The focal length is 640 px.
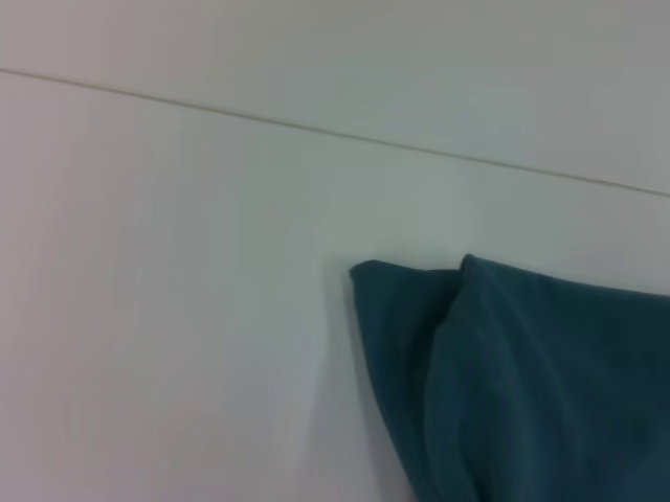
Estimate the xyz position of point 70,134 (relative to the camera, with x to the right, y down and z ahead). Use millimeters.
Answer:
(-116, -54, 289)

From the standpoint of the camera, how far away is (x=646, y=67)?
0.409 m

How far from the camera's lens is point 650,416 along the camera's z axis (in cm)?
26.6

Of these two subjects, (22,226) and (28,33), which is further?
(28,33)

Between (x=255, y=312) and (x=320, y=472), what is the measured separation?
68 mm

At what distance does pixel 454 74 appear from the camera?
369 millimetres

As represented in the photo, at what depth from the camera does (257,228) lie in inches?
11.09

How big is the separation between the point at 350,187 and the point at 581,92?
0.171 meters

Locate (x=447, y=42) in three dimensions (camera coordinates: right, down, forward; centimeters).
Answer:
(7.1, -12.8, 38.3)

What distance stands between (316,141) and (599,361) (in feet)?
0.541

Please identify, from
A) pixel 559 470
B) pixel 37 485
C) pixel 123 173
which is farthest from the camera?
pixel 123 173

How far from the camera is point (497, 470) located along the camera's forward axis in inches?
9.56

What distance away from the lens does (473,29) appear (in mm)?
396

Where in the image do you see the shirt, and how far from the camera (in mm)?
[523,388], 261 mm

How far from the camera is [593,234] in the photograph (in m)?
0.319

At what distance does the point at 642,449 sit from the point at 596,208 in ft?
0.410

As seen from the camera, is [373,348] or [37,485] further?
[373,348]

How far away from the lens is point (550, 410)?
0.847ft
